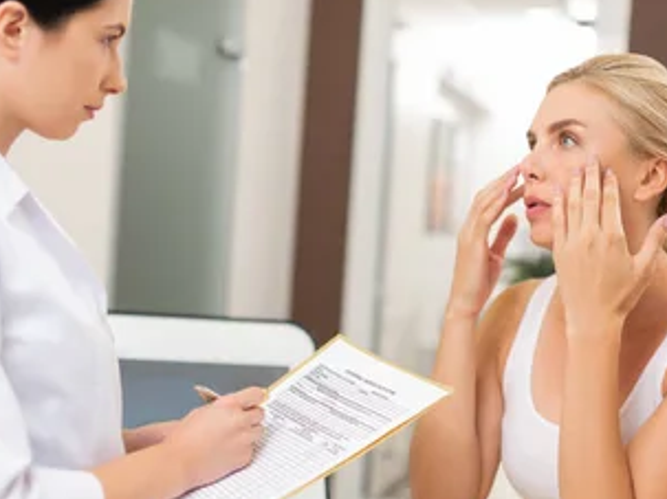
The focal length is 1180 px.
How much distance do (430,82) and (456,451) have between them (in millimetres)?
2589

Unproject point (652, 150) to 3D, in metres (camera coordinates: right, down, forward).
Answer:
(0.40, -0.13, 1.48)

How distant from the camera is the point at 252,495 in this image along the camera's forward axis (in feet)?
3.58

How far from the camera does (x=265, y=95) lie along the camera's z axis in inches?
152

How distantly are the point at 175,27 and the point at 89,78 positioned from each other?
2310 mm

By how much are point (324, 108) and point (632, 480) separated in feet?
9.63

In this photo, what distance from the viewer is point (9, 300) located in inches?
39.0

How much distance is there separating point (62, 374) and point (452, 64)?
3088 mm

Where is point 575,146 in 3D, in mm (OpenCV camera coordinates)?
(307, -131, 1488)

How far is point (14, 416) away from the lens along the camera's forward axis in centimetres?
93

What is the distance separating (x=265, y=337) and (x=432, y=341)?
6.32 feet

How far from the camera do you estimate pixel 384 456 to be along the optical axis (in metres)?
3.99

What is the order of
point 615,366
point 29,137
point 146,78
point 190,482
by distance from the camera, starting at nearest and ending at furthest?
point 190,482 < point 615,366 < point 29,137 < point 146,78

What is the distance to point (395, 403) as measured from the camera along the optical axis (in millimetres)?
1165

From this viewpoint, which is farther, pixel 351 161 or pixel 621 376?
pixel 351 161

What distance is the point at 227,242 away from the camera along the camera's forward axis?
3.68m

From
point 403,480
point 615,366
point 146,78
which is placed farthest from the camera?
point 403,480

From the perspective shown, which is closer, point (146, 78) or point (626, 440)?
point (626, 440)

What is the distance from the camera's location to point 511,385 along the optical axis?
5.04 feet

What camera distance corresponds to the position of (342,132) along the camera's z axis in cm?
412

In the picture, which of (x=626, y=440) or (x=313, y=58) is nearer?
(x=626, y=440)

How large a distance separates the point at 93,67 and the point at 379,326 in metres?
3.02

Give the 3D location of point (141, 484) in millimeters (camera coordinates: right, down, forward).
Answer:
(-165, 203, 1012)
